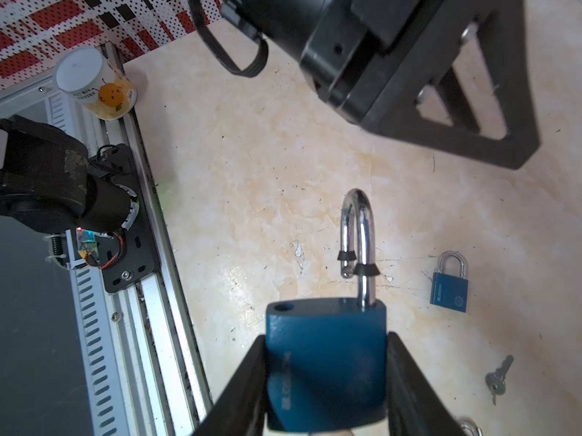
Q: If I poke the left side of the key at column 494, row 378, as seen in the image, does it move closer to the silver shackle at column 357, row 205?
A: No
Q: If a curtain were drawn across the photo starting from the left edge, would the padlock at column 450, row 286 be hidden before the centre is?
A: No
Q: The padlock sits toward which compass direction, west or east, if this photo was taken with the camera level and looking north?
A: East
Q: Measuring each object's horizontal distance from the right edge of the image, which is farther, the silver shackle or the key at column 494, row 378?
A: The silver shackle
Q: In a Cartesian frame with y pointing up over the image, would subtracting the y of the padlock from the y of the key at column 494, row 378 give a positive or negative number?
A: Negative
